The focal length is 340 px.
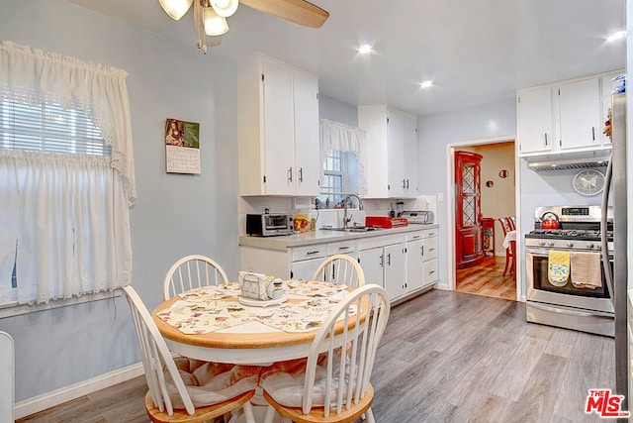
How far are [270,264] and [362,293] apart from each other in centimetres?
166

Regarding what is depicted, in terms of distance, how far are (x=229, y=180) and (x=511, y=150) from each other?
6.14 meters

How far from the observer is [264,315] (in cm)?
151

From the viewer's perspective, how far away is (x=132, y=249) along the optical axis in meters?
2.43

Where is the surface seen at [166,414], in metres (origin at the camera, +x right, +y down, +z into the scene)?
(-0.56, 0.76, 1.29)

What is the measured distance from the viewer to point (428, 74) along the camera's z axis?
3443mm

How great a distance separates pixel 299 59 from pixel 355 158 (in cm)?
164

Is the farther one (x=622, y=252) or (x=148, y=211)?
(x=148, y=211)

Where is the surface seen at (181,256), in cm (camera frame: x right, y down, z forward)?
(-106, 35, 271)

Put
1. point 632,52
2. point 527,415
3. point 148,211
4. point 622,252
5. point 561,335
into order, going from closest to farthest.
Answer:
point 632,52, point 622,252, point 527,415, point 148,211, point 561,335

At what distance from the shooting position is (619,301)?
4.92 ft

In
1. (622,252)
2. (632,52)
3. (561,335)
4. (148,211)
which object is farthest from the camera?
(561,335)

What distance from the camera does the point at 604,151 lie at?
3.46 meters

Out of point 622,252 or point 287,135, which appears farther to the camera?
point 287,135

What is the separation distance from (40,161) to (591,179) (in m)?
4.85

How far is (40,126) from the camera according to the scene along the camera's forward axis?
204 centimetres

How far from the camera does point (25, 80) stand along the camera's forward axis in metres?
1.97

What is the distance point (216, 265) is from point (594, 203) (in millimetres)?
3886

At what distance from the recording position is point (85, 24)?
7.34 ft

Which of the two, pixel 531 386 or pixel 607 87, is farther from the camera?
pixel 607 87

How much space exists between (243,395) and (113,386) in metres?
1.49

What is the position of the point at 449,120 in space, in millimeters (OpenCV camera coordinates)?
(1830, -1252, 4734)

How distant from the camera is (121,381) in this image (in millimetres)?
2371
